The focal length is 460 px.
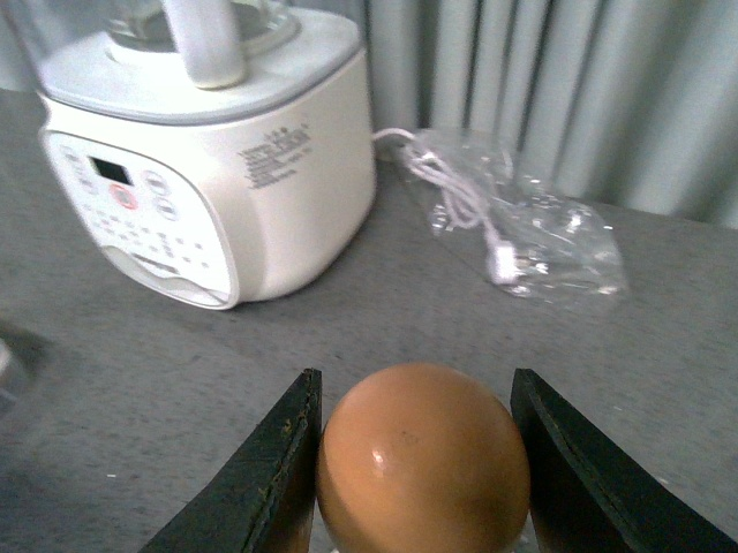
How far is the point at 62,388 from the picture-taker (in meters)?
0.33

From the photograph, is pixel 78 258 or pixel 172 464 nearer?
pixel 172 464

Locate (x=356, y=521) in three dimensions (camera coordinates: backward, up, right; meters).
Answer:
(-0.076, -0.040, -0.002)

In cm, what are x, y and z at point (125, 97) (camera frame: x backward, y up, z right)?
(-25.2, 10.3, -13.6)

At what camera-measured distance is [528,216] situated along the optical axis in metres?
0.39

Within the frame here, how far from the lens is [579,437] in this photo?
7.5 centimetres

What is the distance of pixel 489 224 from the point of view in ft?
1.32

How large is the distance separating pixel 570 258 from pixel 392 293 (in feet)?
0.47

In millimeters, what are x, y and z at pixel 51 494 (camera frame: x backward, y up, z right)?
(-273, -128, -192)

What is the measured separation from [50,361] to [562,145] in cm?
47.8

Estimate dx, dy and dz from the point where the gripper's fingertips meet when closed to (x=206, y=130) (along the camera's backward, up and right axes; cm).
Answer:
(-14.5, 10.4, -9.5)

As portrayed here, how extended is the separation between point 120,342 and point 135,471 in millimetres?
111

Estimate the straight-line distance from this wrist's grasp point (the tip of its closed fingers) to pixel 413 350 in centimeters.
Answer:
24.2

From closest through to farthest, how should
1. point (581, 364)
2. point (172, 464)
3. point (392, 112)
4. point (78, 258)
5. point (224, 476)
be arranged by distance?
point (224, 476)
point (172, 464)
point (581, 364)
point (78, 258)
point (392, 112)

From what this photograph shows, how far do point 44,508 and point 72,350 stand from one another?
11.9cm

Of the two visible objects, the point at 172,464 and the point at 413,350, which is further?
the point at 413,350

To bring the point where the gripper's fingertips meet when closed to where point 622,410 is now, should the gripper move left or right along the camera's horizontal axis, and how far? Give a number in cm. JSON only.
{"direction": "right", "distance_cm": 15.9}

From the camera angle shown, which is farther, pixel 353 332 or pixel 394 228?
pixel 394 228

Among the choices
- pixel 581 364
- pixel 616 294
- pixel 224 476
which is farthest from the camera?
pixel 616 294

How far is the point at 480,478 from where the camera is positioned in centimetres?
7.5

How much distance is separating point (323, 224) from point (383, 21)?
0.21m

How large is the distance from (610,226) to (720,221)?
0.379 feet

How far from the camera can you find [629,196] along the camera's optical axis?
46.7 cm

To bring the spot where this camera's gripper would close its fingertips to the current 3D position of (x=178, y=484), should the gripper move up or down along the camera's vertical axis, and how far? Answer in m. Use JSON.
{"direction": "down", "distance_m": 0.100}

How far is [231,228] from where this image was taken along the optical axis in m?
0.28

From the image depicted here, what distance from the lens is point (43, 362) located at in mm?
341

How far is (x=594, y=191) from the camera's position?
0.47 metres
